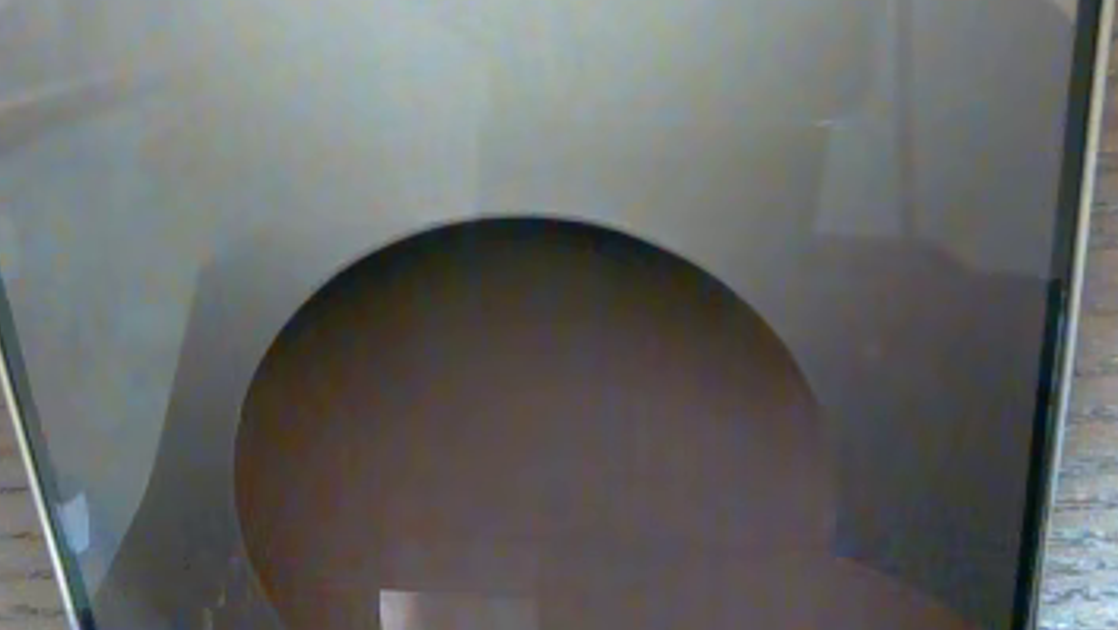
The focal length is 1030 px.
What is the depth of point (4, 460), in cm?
8.8
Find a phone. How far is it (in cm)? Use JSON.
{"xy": [514, 128], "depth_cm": 6.6}
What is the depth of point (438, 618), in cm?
8.0
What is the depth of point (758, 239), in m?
0.069
